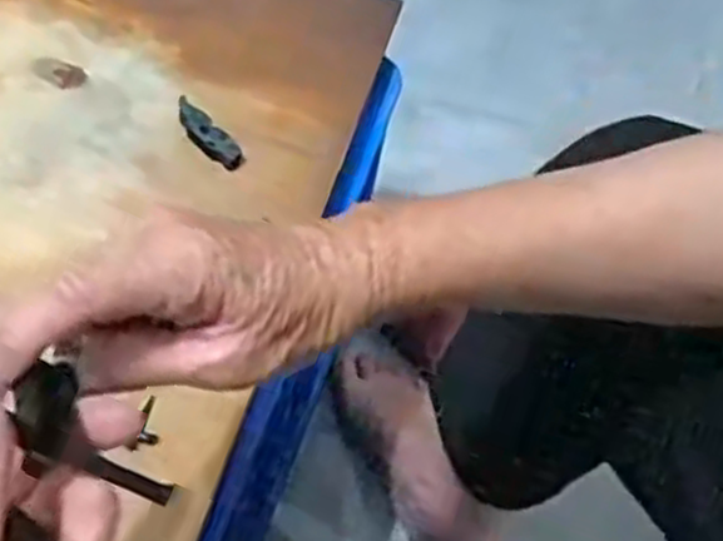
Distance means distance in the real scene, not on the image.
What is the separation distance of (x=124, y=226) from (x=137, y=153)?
6.2cm

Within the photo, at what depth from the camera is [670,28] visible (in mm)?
1255

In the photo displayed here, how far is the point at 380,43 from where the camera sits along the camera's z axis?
26.87 inches

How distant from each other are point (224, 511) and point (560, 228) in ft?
1.655

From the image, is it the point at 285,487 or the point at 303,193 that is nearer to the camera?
the point at 303,193

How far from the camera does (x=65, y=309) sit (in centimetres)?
28.6

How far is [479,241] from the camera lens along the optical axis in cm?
35.1

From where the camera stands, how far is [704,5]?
126.6 centimetres

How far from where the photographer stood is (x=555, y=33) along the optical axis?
119.6 cm

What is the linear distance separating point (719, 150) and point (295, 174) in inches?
11.01

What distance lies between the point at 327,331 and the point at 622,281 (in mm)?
110

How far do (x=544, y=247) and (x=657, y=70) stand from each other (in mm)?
996

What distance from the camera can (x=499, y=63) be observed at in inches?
44.47

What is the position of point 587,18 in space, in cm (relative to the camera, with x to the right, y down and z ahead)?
(27.6, -31.6, 121.6)

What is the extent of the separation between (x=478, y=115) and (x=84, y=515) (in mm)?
887

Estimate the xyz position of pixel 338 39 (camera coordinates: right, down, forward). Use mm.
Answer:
(-17, -167, 675)

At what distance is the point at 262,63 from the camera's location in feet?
2.121

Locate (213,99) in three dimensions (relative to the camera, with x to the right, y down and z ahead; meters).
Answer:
(-0.099, -0.115, 0.621)

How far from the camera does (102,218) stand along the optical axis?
0.551m
